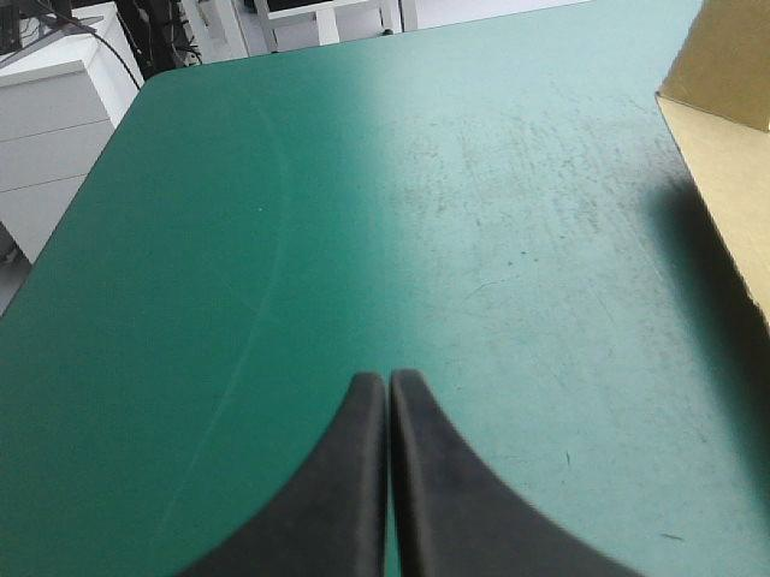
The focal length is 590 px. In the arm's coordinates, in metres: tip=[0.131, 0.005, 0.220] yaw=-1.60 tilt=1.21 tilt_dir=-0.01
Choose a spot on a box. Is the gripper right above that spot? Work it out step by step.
Box: pixel (727, 131)
Spot straight below the gripper: below the image
Error right in the image ≈ 0.219 m
Error up in the image ≈ 0.271 m
Image right, in the arm's axes = (cos(yaw), sin(yaw)) = (cos(-1.60), sin(-1.60)) = (-0.029, -1.000)
Image up, in the arm's axes = (-sin(yaw), cos(yaw)) = (1.000, -0.029)
Move = error right × image right + error up × image up = 0.219 × (-0.029, -1.000) + 0.271 × (1.000, -0.029) = (0.265, -0.227) m
Target = tip + move = (0.131, 0.005) + (0.265, -0.227) = (0.396, -0.222) m
Length of the move = √(0.265² + (-0.227)²) = 0.349 m
Lined up (within 0.02 m)? 0.349 ≥ 0.02, so no
